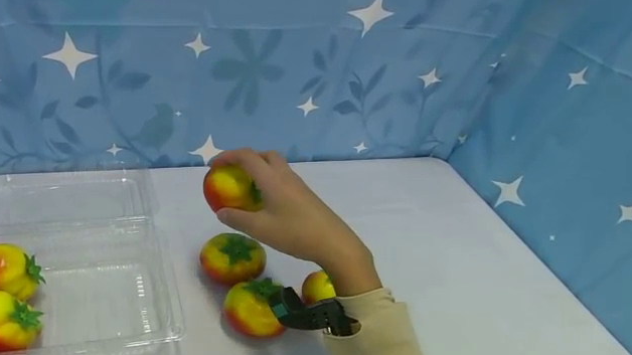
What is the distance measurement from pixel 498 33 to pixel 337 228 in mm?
441

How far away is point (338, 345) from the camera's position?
0.39 m

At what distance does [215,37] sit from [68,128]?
0.24m

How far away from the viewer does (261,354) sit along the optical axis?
48.4 cm

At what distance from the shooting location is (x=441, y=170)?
867mm

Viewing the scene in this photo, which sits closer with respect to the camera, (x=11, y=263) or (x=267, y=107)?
(x=11, y=263)

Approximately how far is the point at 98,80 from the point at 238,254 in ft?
1.02

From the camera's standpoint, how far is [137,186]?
2.156 ft

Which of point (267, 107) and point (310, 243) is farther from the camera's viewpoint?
point (267, 107)

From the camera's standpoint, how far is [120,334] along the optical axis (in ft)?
1.49

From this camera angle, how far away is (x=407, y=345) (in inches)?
15.02

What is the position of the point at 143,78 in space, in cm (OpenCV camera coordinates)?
(-22.3, -14.6, 60.3)

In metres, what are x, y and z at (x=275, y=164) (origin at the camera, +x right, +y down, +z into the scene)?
(-0.038, -0.014, 0.460)

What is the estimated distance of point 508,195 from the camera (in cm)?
78.3

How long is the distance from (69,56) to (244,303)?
391 millimetres

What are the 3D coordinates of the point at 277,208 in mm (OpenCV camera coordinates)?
(-33, 30, 411)

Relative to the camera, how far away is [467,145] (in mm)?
870

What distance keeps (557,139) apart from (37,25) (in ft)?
2.21

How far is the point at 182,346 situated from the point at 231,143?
14.07 inches

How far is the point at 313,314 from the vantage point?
40.1 cm
